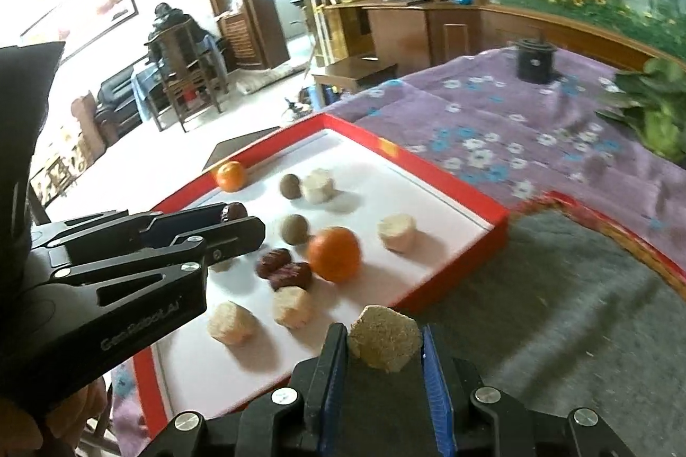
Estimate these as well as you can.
In a frame centered on the beige fruit chunk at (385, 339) with image x pointing right, is the x coordinate of the wrinkled dark date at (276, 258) negative or positive?
A) negative
B) positive
=> A
Were the two exactly the same model, which would appear tinier in this gripper's view, the beige fruit chunk or the wrinkled dark date?
A) the beige fruit chunk
B) the wrinkled dark date
=> B
Viewing this photo upside down, on which side of the wrinkled dark date does the beige fruit chunk appear: right or left?
A) left
B) right
=> A
Would the wrinkled dark date need a longer hook than the beige fruit chunk to pull it in to the camera?
A) yes
B) no
=> A
